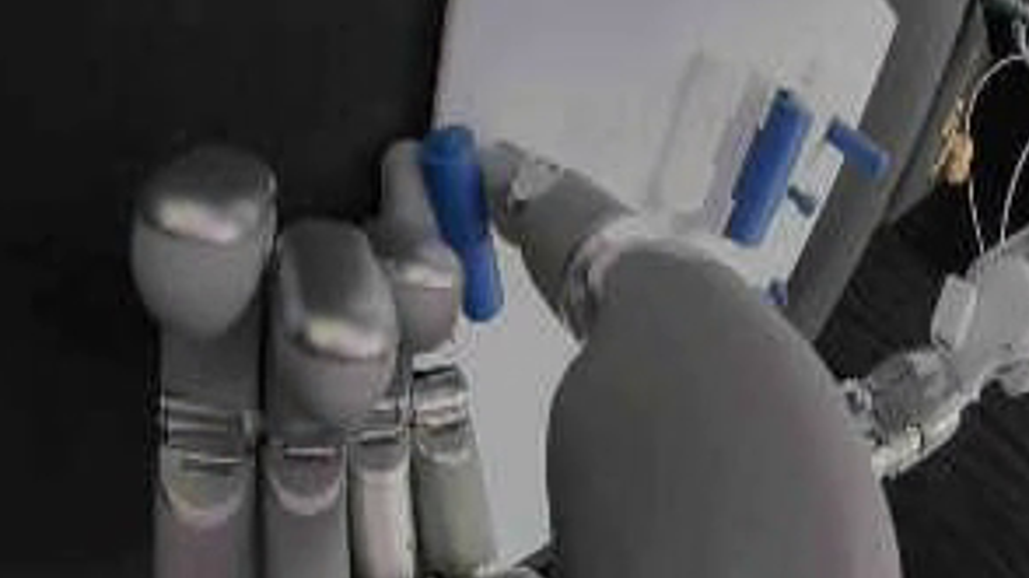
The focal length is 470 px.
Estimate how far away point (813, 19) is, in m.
0.191
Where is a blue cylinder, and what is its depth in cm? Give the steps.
Position in the image: (453, 173)
Endpoints: (442, 127), (484, 319)
Apparent size = √((484 - 442)² + (319 - 127)²) = 197 px
True size ≈ 5.4 cm
Depth = focal length · true size / apparent size = 470 · 5.4 / 197 = 12.9 cm
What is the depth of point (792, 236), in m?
0.325
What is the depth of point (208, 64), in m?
0.089
